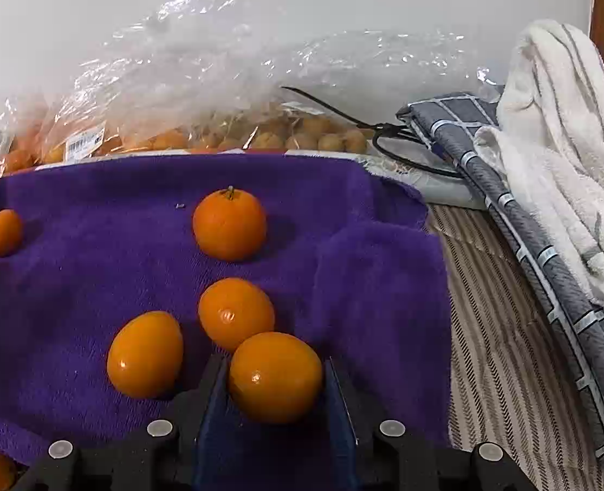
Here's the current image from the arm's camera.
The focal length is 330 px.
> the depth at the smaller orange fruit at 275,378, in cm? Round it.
The smaller orange fruit at 275,378 sits about 10 centimeters away.
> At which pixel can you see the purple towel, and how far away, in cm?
96,214, 22 centimeters
